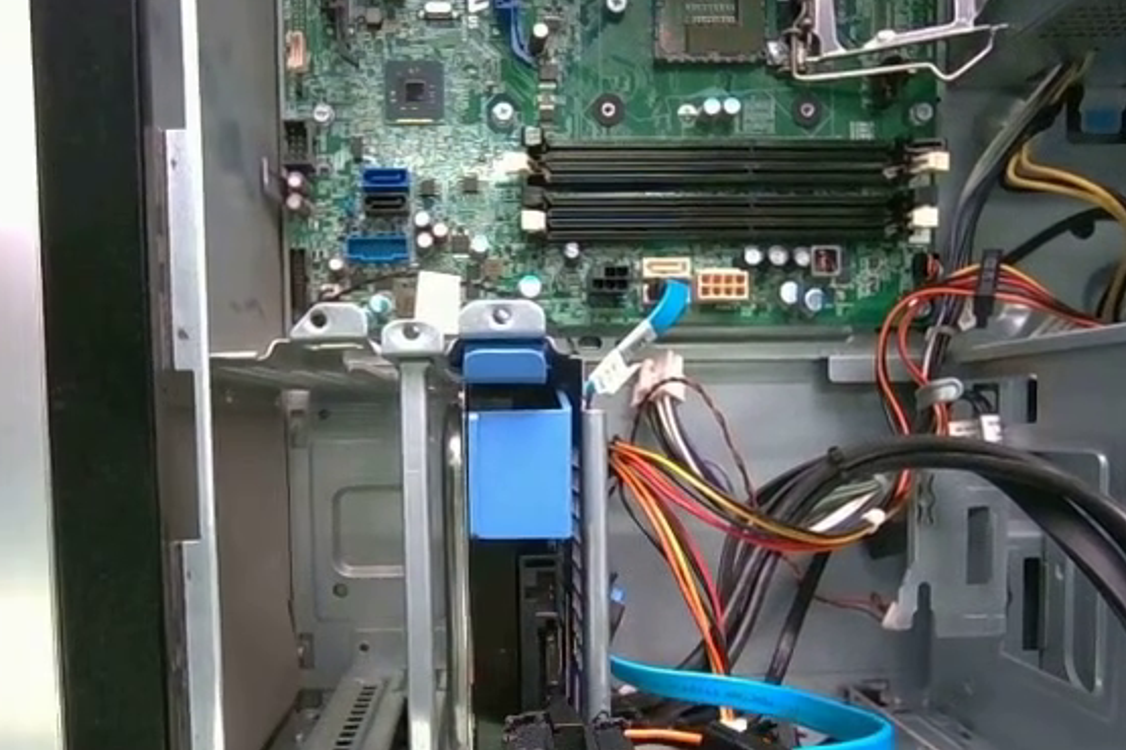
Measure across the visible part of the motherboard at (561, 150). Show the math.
Actual size ~ 23.1 cm
Opposite edges: (285, 150), (924, 150)
Apparent size = 924 - 285 = 639 px
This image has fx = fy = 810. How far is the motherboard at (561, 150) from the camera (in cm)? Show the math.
Depth = focal length * actual size / apparent size = 810 * 23.1 / 639 = 29.3 cm
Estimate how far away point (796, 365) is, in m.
0.314
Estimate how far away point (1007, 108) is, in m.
0.309
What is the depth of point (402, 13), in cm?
29.2
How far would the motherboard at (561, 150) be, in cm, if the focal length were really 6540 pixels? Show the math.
Depth = focal length * actual size / apparent size = 6540 * 23.1 / 639 = 236.4 cm
